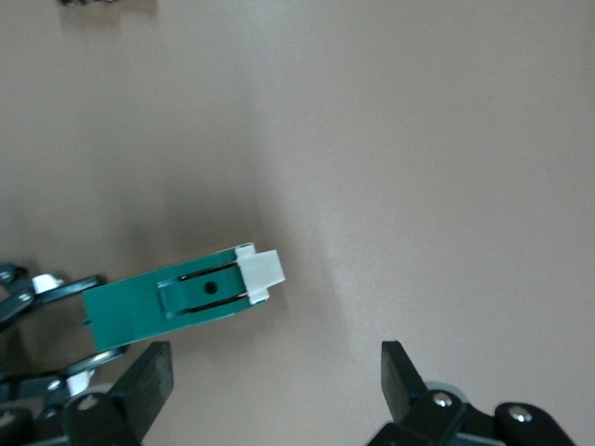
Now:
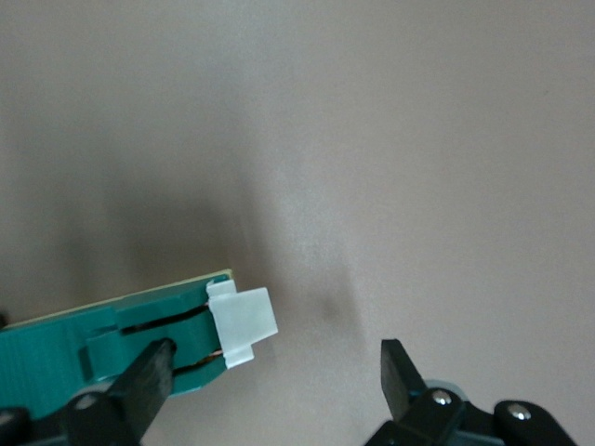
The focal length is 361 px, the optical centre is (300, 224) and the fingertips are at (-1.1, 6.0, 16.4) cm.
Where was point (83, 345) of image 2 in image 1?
[157, 290]
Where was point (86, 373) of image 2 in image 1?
[161, 307]
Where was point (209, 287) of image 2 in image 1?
[237, 250]
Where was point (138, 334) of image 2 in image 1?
[192, 280]
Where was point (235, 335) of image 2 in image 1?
[256, 281]
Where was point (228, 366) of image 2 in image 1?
[251, 303]
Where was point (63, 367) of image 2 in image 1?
[146, 304]
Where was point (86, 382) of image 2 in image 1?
[161, 314]
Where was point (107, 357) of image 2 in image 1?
[172, 297]
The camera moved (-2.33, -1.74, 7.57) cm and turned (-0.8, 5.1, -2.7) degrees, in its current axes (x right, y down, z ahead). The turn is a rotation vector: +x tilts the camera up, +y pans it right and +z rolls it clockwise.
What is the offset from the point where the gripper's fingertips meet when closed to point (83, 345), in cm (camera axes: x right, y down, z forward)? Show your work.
Same point in image 1: (157, 290)
Lens distortion: small
Corrected for the turn = (157, 290) rotated by (0.8, -5.1, 2.7) degrees = (116, 280)
Shift in y = 280 - 345 = -65 px
Pixels from centre = 280 - 224 = 56 px
Depth = (focal length * move down - pixels from centre * move ahead) / shift = (361 * (-1.74) - 56 * 7.57) / (-65) = (-628.14 - 423.92) / (-65) = -1052.06 / (-65) = 16.2 cm
Right of the camera ≈ -9.9 cm
Down from the camera ≈ 5.5 cm
Offset = (right, down, depth) - fingertips = (-9.9, 5.5, 16.2) - (-1.1, 6.0, 16.4) = (-8.8, -0.5, -0.2) cm
Between the fingers? no
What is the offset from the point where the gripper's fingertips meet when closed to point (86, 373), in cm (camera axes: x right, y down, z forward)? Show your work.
Same point in image 1: (161, 307)
Lens distortion: small
Corrected for the turn = (161, 307) rotated by (0.8, -5.1, 2.7) degrees = (119, 297)
Shift in y = 297 - 373 = -76 px
Pixels from centre = 297 - 224 = 73 px
Depth = (focal length * move down - pixels from centre * move ahead) / shift = (361 * (-1.74) - 73 * 7.57) / (-76) = (-628.14 - 552.61) / (-76) = -1180.75 / (-76) = 15.5 cm
Right of the camera ≈ -9.3 cm
Down from the camera ≈ 6.5 cm
Offset = (right, down, depth) - fingertips = (-9.3, 6.5, 15.5) - (-1.1, 6.0, 16.4) = (-8.2, 0.5, -0.9) cm
Between the fingers? no
